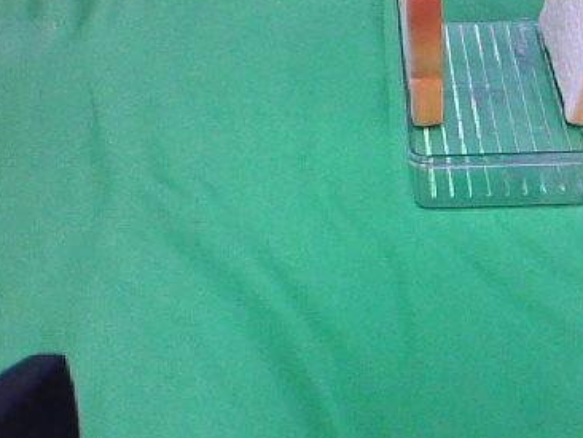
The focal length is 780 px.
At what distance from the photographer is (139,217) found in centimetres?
46.5

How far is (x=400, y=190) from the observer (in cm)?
46.4

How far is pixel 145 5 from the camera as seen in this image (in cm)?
58.9

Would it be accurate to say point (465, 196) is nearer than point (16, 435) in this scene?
No

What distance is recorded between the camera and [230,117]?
0.512m

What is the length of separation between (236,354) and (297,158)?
0.137 metres

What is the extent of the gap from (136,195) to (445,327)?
19.8cm

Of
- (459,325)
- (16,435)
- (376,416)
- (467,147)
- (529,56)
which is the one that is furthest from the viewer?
(529,56)

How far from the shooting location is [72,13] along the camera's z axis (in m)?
0.589

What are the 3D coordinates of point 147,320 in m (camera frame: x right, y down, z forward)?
(-0.074, 0.053, 0.422)

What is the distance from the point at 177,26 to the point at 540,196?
28.9 cm

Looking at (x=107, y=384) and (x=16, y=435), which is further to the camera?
(x=107, y=384)

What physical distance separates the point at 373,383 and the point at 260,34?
283 mm

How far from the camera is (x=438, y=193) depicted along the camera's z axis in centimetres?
44.7

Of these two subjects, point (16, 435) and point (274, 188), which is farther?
point (274, 188)

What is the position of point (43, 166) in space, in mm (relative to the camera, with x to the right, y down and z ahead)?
(-149, -32, 495)

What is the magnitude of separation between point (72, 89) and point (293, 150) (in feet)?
0.519

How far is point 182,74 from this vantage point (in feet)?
1.775

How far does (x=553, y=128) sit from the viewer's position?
1.591 feet

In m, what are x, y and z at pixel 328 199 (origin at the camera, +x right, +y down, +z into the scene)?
(0.022, -0.011, 0.463)

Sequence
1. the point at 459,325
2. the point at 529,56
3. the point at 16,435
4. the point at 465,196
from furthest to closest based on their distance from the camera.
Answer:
the point at 529,56
the point at 465,196
the point at 459,325
the point at 16,435

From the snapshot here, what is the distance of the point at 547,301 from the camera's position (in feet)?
1.340

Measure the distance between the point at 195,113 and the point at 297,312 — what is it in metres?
0.167
